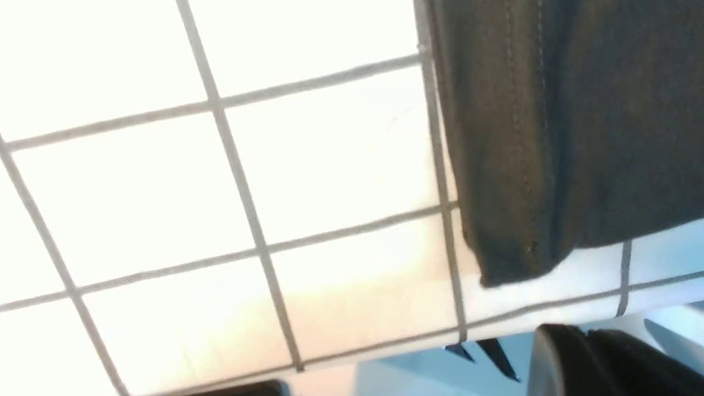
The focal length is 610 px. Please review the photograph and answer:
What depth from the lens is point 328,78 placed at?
0.458 ft

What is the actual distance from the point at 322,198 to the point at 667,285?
107mm

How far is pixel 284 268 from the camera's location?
0.532 feet

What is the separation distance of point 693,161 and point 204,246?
0.418 feet

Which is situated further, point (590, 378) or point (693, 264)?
point (693, 264)

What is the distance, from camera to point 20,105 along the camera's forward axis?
13.5cm

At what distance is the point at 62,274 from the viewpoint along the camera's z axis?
0.510 ft

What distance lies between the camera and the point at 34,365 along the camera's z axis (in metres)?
0.17

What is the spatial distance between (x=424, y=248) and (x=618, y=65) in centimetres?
6.5

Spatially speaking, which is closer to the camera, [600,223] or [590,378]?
[590,378]

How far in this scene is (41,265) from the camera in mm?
154

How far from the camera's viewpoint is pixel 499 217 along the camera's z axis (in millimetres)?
157

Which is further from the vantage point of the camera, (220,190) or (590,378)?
(220,190)

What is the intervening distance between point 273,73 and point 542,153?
0.221ft

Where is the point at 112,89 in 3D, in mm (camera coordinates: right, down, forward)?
(-52, -24, 135)

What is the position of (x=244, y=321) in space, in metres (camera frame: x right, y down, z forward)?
(-0.030, 0.034, 0.169)

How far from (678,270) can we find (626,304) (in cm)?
1.7

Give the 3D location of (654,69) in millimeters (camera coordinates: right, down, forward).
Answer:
(72, -31, 147)

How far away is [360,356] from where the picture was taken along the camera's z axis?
18.0 centimetres

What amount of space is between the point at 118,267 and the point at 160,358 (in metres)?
0.03

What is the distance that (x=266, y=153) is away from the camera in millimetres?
146
